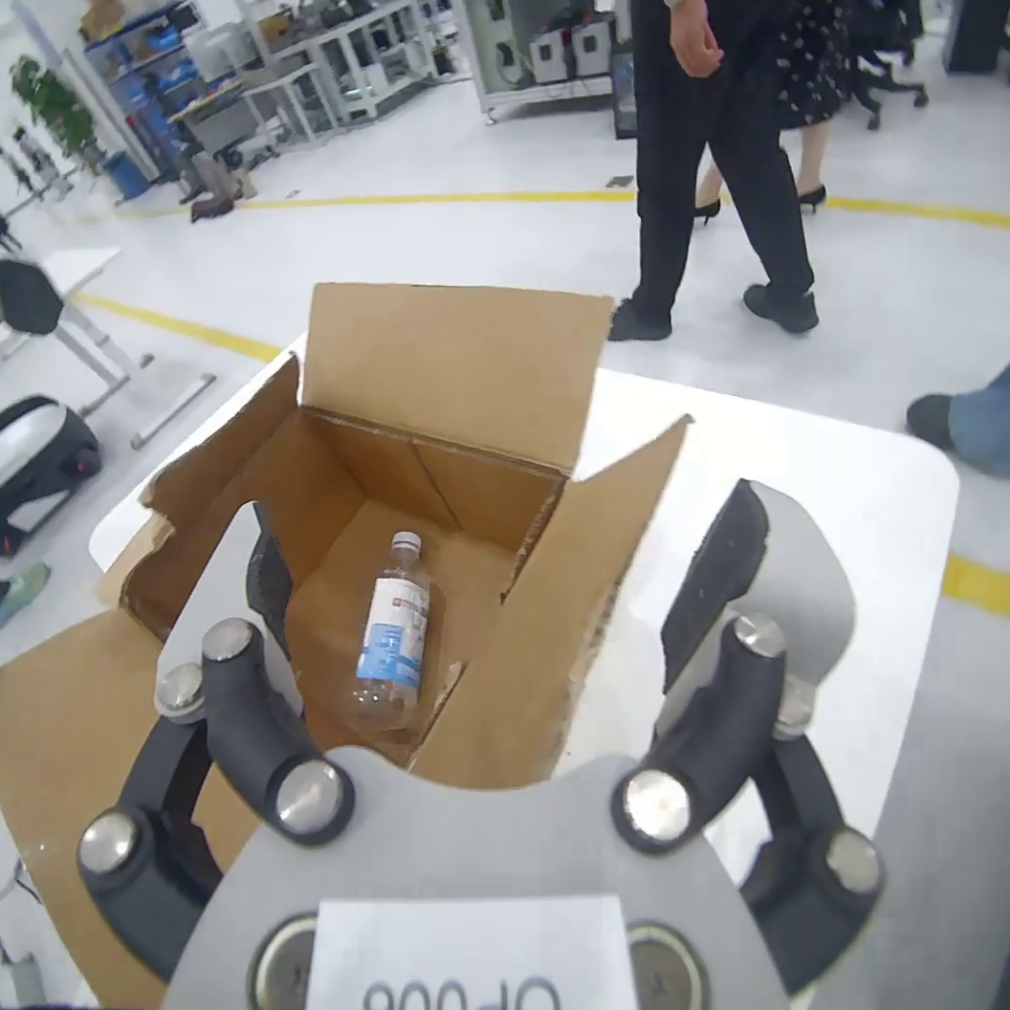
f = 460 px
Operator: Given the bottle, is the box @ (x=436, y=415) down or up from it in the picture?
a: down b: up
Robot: b
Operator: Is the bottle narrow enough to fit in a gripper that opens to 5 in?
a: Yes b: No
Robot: a
